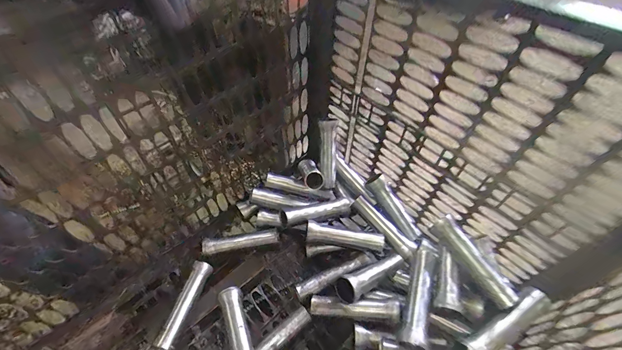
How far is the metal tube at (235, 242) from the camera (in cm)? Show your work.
Opposite edges: (201, 247), (279, 236)
Physical span ≈ 20.3 cm
Apparent span = √((279 - 201)² + (247 - 236)²) = 79 px
Focal length ≈ 300 px
Distance = focal length × physical span / apparent span = 300 × 20.3 / 79 = 77.1 cm
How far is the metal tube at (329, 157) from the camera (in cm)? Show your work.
Opposite edges: (328, 118), (328, 188)
Physical span ≈ 19.8 cm
Apparent span = 188 - 118 = 70 px
Distance = focal length × physical span / apparent span = 300 × 19.8 / 70 = 84.9 cm
